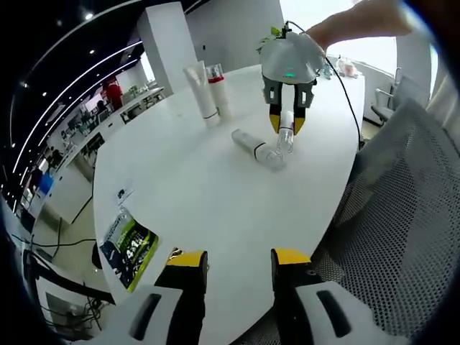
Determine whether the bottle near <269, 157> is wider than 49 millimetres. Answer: no
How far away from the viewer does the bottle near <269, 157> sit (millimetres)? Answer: 247 millimetres
